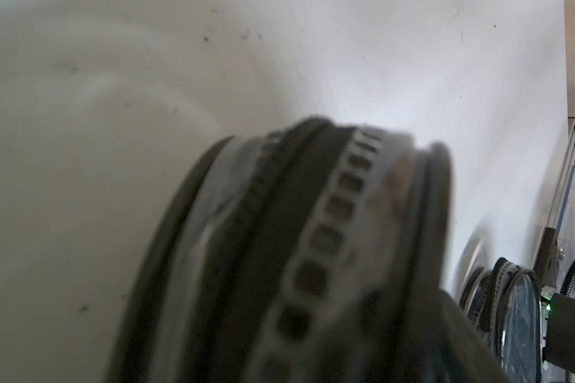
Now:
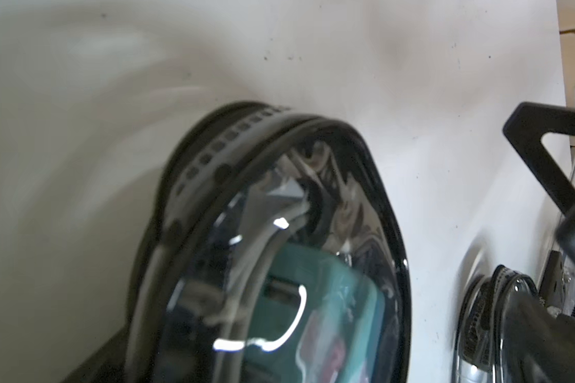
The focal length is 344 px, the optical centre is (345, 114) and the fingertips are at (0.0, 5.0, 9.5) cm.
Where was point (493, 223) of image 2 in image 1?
[493, 211]
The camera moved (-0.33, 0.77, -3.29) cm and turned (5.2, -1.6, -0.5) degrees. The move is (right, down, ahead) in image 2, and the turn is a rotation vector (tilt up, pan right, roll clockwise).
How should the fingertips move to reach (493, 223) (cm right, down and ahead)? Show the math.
Same point in image 1: (493, 211)
Lens distortion: small
Without the rotation = (493, 211) rotated by (-5.2, 1.6, 0.5) degrees = (508, 249)
Shift in y = 249 - 223 = 26 px
Pixels from centre = 249 - 114 = 135 px
Depth = (focal length × move down - pixels from centre × move ahead) / shift = (344 × 0.77 - 135 × (-3.29)) / 26 = (264.88 - (-444.15)) / 26 = 709.03 / 26 = 27.3 cm
Right of the camera ≈ 11.8 cm
Down from the camera ≈ 8.1 cm
Offset = (right, down, depth) - fingertips = (11.8, 8.1, 27.3) - (0.0, 5.0, 9.5) = (11.8, 3.1, 17.8) cm
Would closing now pinch that exact spot? no
